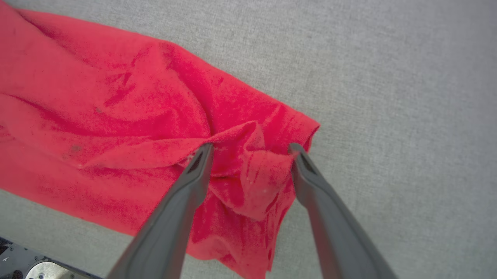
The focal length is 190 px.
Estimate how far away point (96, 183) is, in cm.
13.5
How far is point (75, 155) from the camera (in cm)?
12.9
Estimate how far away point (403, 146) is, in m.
0.146
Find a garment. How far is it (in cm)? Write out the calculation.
Location: (116, 109)
Edges: (102, 225), (169, 41)
Apparent span = sqrt((169 - 102)^2 + (225 - 41)^2) = 196 px
True span: about 14.2 cm
Depth = focal length * true span / apparent span = 190 * 14.2 / 196 = 13.8 cm
